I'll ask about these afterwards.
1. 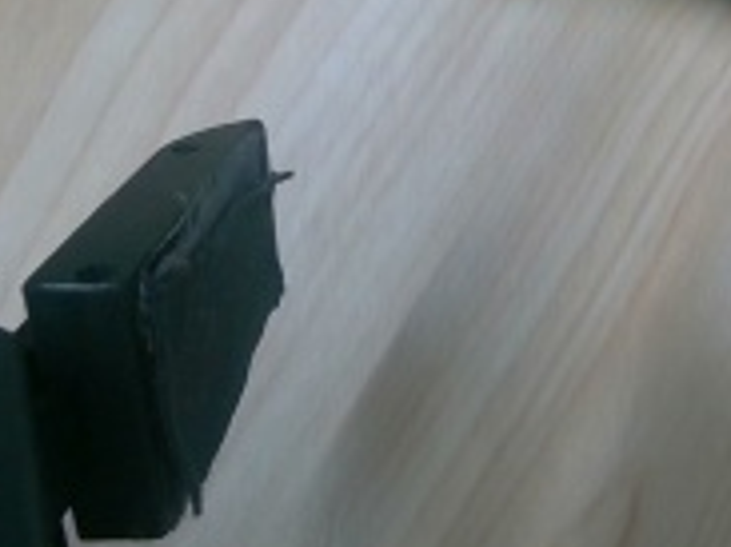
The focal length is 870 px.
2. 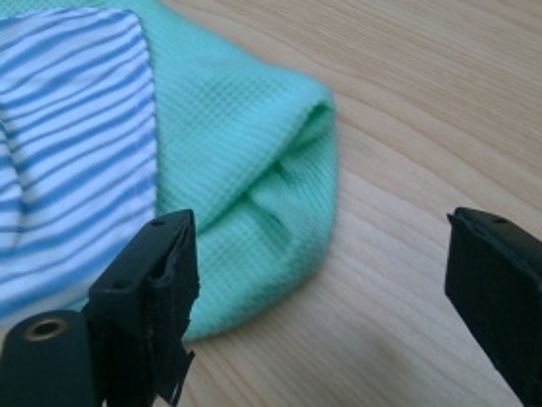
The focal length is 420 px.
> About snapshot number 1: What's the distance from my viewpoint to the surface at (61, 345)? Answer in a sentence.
The distance from the camera to the surface at (61, 345) is 7.5 centimetres.
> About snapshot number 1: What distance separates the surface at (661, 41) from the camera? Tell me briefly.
The surface at (661, 41) is at a depth of 13.5 centimetres.
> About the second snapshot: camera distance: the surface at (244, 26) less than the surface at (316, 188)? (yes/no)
no
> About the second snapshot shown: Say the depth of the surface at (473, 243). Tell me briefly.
The surface at (473, 243) sits 8.4 centimetres from the camera.
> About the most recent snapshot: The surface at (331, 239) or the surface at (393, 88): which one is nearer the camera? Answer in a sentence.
When the surface at (331, 239) and the surface at (393, 88) are compared by distance to the camera, the closer is the surface at (331, 239).
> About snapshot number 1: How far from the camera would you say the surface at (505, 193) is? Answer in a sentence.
The z-distance from the camera to the surface at (505, 193) is 13.1 centimetres.
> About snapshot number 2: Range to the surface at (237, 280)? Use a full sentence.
The distance from the camera to the surface at (237, 280) comes out to 12.9 centimetres.
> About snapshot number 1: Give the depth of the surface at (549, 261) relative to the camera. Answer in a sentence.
The surface at (549, 261) has a depth from the camera of 12.6 centimetres.
